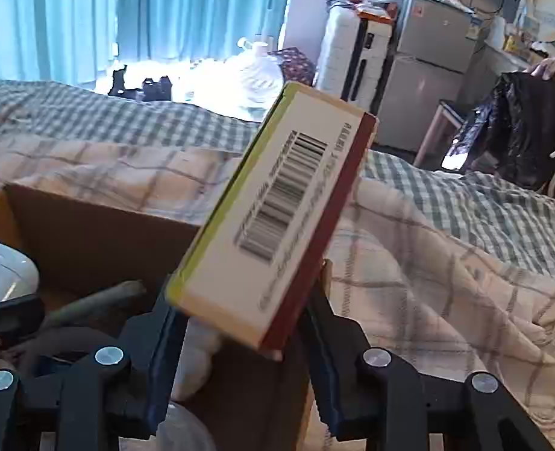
Which lies at a shorter distance from the camera: the barcoded carton @ 279,226 or the surface at 211,30?
Looks like the barcoded carton @ 279,226.
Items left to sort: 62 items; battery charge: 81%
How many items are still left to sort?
62 items
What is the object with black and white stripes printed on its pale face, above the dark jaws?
It is a small carton with a barcode printed on it.
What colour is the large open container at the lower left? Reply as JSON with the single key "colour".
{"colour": "brown"}
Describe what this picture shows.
A robot or hand-held gripper is at work over a bed with patterned fabric, with household clutter and a bright window behind.
